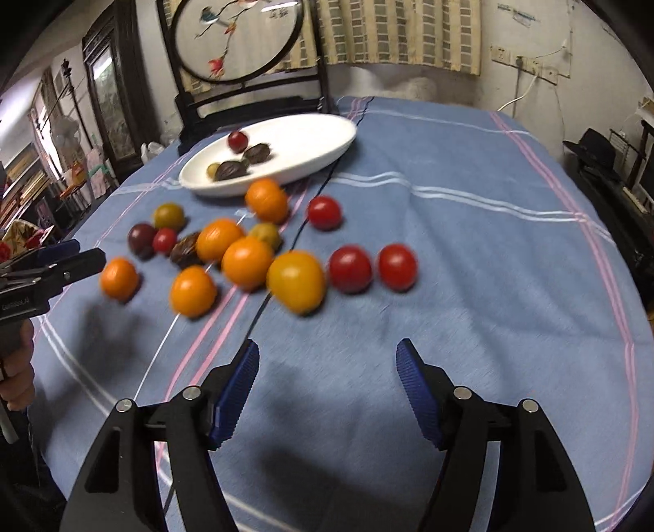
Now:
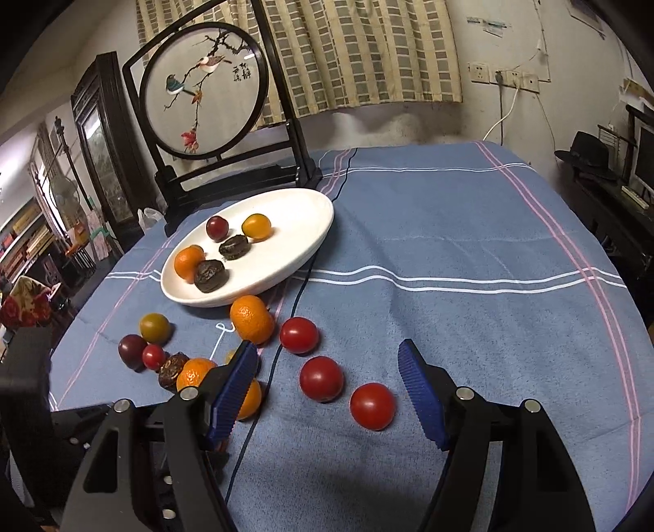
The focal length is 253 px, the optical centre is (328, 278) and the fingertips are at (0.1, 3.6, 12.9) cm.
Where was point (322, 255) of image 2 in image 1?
[342, 165]
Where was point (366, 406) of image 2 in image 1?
[389, 263]
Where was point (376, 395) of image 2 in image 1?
[399, 254]
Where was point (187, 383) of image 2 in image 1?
[205, 246]
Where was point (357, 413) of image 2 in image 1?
[380, 270]
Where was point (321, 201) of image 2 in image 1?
[344, 121]
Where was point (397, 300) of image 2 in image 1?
[412, 201]
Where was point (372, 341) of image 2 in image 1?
[390, 225]
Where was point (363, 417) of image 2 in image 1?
[386, 274]
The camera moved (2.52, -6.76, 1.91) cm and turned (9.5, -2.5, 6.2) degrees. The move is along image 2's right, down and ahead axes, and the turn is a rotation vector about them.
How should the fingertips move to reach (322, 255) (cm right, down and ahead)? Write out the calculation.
In image 1: (342, 165)
Lens distortion: too large to triangulate
Depth ≈ 29.6 cm
Right of the camera = (x - centre x) × depth / focal length = (322 - 328) × 29.6 / 253 = -0.7 cm
Down from the camera = (y - centre y) × depth / focal length = (255 - 278) × 29.6 / 253 = -2.7 cm
Offset = (right, down, depth) - fingertips = (-0.7, -2.7, 29.6) - (0.1, 3.6, 12.9) = (-0.8, -6.3, 16.7) cm
Would closing now pinch that exact spot? no
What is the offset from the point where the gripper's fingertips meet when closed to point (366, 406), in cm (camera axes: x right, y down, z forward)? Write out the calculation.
In image 1: (389, 263)
Lens distortion: too large to triangulate
Depth ≈ 13.7 cm
Right of the camera ≈ 2.3 cm
Down from the camera ≈ 7.7 cm
Offset = (right, down, depth) - fingertips = (2.3, 7.7, 13.7) - (0.1, 3.6, 12.9) = (2.2, 4.1, 0.8) cm
Would closing now pinch that exact spot? no
